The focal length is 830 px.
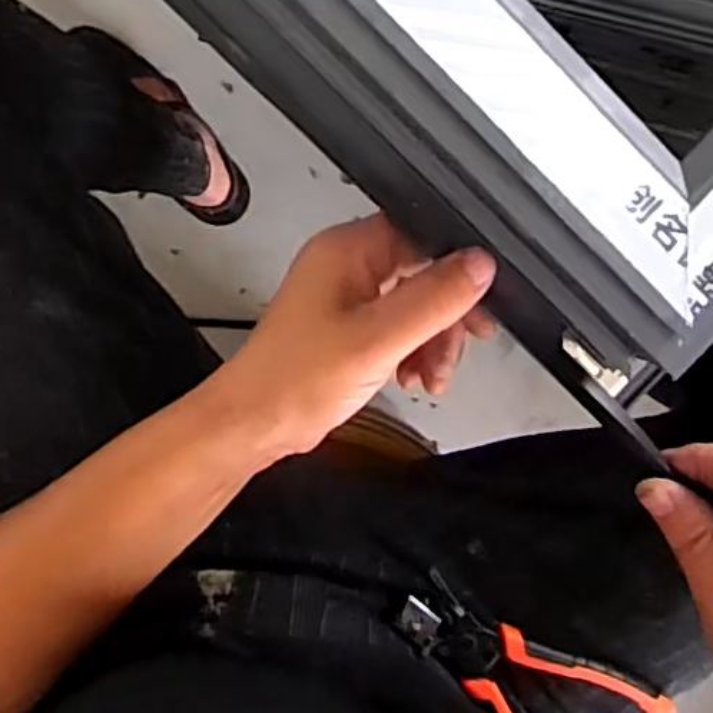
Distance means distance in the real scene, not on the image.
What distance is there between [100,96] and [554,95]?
451 mm

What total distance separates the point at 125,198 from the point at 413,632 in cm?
62.9

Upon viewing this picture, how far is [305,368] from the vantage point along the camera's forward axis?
0.31 meters

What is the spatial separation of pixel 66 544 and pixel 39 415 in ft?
0.48

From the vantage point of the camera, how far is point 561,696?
1.586 ft

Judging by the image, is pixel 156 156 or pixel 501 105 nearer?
pixel 501 105

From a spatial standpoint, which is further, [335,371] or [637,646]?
[637,646]

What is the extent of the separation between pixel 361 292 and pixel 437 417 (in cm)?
66.6

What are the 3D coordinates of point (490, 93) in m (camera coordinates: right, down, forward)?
(0.040, -0.078, 0.245)

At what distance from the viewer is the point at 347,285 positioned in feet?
1.03

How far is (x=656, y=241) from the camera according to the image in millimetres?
248

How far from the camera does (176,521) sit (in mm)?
346

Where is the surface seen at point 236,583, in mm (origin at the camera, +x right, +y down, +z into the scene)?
(-62, 120, 446)

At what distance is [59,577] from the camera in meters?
0.34

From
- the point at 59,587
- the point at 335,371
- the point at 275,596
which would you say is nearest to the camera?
the point at 335,371

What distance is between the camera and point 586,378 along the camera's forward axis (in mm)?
328

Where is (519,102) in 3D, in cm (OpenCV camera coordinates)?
(4.9, -7.6, 24.6)

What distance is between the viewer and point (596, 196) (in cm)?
24.8

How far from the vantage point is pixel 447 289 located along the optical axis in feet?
1.00

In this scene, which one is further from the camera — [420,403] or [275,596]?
[420,403]

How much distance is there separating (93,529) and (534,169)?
8.73 inches

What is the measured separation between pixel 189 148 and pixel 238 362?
523 mm

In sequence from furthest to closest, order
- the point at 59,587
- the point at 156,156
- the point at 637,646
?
the point at 156,156 > the point at 637,646 > the point at 59,587
